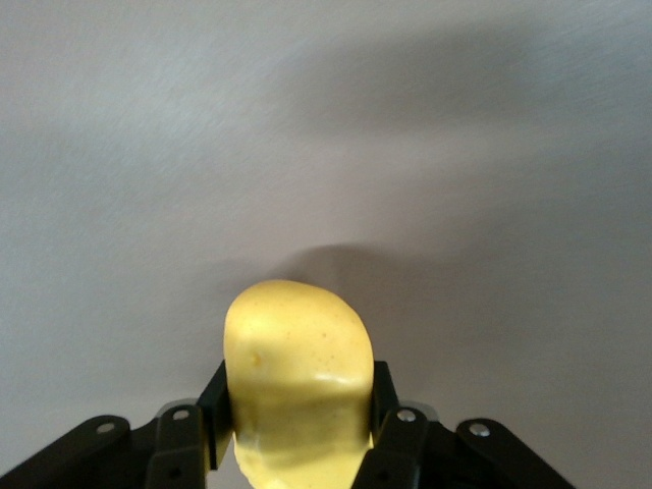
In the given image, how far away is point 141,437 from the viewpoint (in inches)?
4.40

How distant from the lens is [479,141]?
146mm

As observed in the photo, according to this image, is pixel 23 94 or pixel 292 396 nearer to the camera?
pixel 292 396

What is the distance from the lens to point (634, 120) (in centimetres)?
13.8

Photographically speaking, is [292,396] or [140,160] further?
[140,160]

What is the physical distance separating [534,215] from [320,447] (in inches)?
4.59

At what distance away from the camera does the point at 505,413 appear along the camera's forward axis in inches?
7.35

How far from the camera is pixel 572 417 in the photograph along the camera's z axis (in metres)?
0.18

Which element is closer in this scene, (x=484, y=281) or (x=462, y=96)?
(x=462, y=96)

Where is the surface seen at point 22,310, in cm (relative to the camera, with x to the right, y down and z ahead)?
(-15.2, 3.0, 19.4)

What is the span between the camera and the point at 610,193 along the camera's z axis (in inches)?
5.80

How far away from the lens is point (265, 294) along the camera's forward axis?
13.7 cm

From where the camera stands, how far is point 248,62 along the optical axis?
14.4 centimetres

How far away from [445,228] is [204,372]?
0.441 ft

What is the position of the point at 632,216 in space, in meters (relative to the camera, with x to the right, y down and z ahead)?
(0.116, -0.012, 0.149)

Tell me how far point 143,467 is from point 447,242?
12.9 centimetres

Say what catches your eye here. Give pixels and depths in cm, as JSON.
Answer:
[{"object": "yellow potato", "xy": [295, 366], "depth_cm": 12.5}]

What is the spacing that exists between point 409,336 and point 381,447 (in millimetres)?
89
